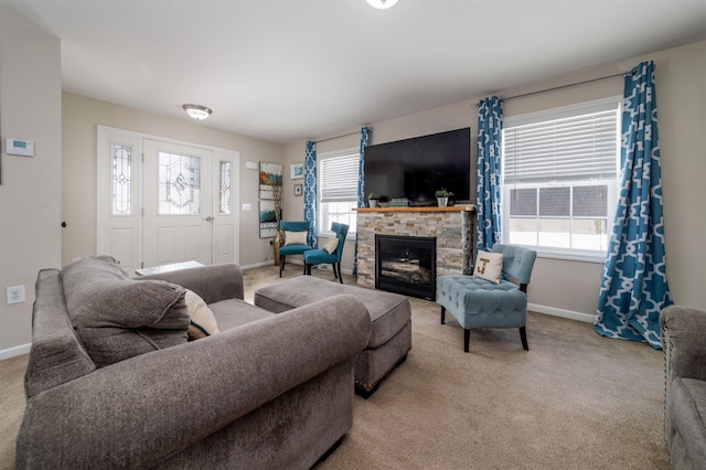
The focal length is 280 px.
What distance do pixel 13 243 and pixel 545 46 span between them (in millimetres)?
4558

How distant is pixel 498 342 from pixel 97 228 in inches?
188

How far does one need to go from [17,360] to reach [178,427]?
8.54 feet

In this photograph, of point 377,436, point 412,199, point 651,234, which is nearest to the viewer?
point 377,436

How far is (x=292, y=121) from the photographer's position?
4.38 metres

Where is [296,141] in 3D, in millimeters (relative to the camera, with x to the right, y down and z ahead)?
(-1128, -1852, 5633)

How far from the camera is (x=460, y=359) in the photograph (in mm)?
2119

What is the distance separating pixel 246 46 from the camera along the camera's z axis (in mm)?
2465

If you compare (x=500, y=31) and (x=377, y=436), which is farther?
(x=500, y=31)

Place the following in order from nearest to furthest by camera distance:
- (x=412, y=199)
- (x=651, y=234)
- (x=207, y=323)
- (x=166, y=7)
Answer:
1. (x=207, y=323)
2. (x=166, y=7)
3. (x=651, y=234)
4. (x=412, y=199)

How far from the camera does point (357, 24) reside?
2170mm

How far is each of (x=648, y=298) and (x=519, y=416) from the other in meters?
2.02

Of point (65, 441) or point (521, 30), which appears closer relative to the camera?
point (65, 441)

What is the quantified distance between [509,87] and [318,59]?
2173 mm

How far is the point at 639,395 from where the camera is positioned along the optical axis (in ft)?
5.64

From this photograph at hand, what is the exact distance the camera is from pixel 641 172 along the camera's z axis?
253 centimetres

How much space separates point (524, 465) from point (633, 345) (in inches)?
77.2

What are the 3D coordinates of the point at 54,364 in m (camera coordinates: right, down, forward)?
(-0.64, 0.28, 0.61)

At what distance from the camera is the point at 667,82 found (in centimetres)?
247

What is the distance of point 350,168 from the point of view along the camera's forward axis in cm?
489

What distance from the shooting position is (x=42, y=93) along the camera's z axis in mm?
2217

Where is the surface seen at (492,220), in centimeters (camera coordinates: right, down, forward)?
(161, -17, 326)
